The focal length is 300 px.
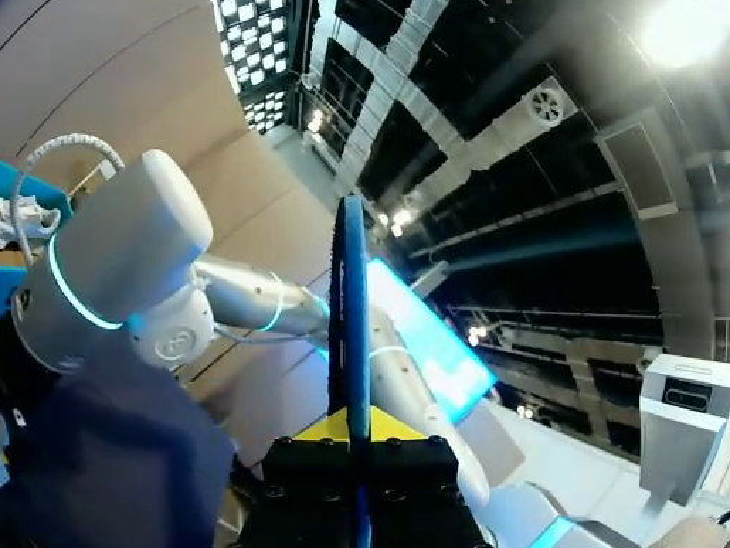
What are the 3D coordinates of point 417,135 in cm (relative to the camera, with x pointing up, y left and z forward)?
(258.0, -96.2, 507.9)

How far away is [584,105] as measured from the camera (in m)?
2.389

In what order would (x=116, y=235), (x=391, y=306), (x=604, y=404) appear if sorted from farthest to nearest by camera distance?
(x=604, y=404)
(x=391, y=306)
(x=116, y=235)

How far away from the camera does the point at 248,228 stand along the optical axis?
2264 millimetres

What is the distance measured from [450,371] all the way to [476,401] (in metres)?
0.226

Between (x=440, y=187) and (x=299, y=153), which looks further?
(x=299, y=153)

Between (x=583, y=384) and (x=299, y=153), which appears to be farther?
(x=299, y=153)

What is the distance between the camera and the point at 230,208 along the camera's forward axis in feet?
7.484

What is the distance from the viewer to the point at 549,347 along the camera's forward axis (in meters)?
5.536

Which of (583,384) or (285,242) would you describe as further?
(583,384)

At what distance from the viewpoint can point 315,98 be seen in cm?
639.3

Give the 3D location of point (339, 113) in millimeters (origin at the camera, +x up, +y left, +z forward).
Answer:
(3697, 579, 6198)

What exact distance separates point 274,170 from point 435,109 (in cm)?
320.6

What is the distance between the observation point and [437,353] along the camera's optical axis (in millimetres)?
1555

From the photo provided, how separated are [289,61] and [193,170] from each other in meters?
5.469

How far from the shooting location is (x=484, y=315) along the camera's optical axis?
685.3cm

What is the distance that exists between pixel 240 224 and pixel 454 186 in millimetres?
4085

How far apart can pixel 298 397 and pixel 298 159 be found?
732.7cm

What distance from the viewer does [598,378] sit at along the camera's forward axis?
14.895 feet

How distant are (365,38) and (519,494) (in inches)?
230.65

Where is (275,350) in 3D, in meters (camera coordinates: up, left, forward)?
(-0.552, 0.652, 2.070)

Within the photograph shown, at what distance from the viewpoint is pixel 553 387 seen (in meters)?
5.964

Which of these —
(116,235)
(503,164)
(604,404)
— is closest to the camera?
(116,235)
